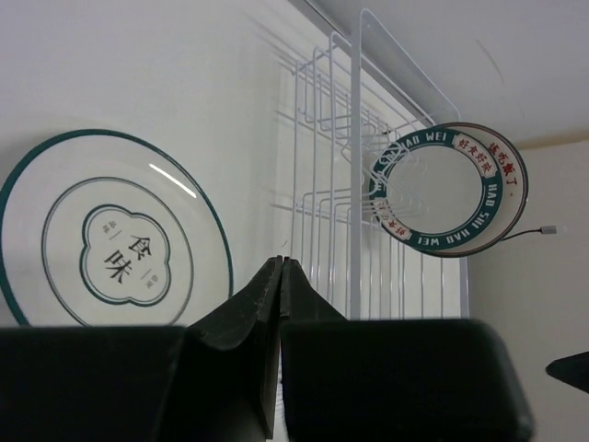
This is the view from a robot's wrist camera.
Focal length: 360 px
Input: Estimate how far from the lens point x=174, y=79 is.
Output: 31.7cm
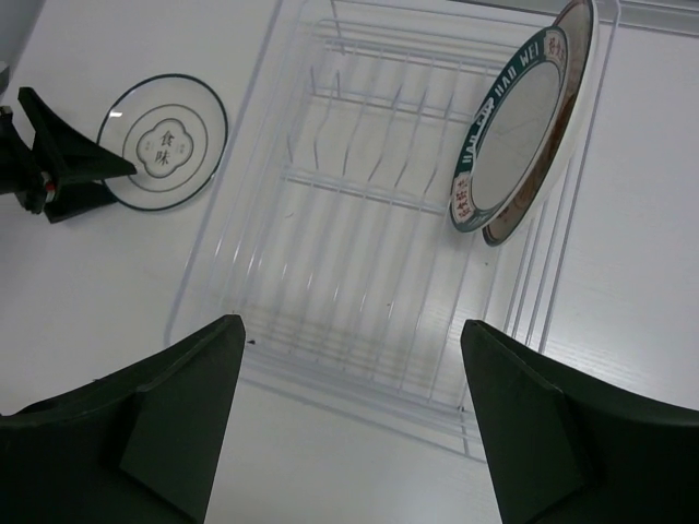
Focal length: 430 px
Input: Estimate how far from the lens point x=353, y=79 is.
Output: 51.1cm
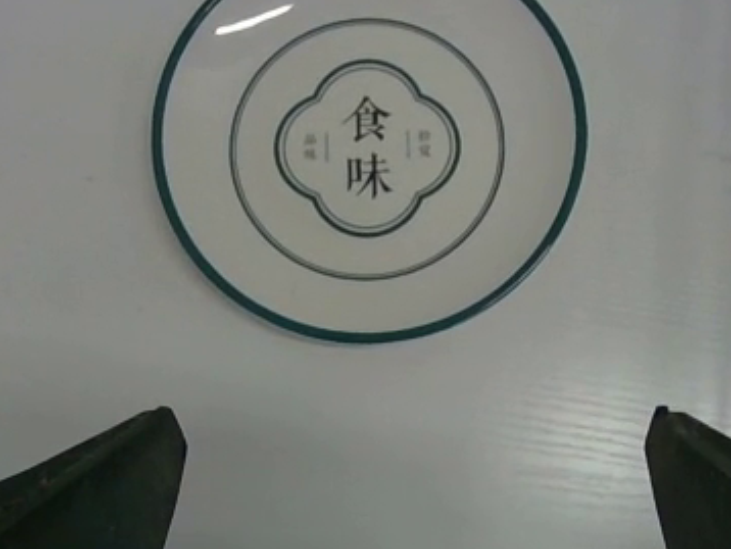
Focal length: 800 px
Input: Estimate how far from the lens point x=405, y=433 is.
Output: 32.7cm
